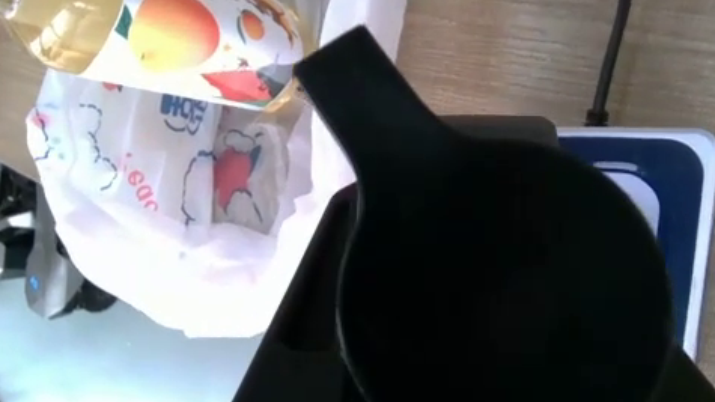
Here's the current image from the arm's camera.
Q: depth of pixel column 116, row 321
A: Estimated at 1792 millimeters.
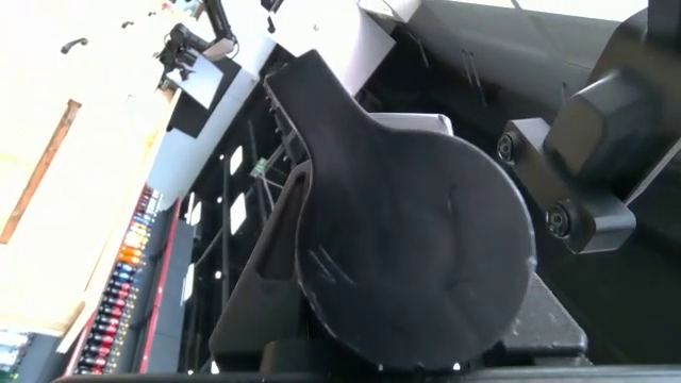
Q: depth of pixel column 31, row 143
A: Estimated at 555 millimeters.
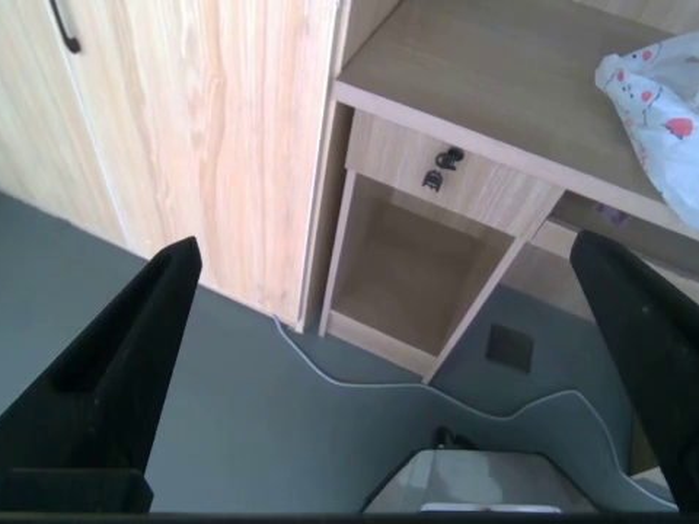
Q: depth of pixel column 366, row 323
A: Estimated at 1022 millimeters.
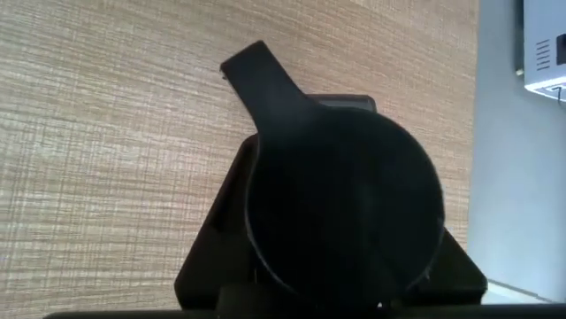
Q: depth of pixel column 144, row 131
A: Estimated at 152 millimeters.
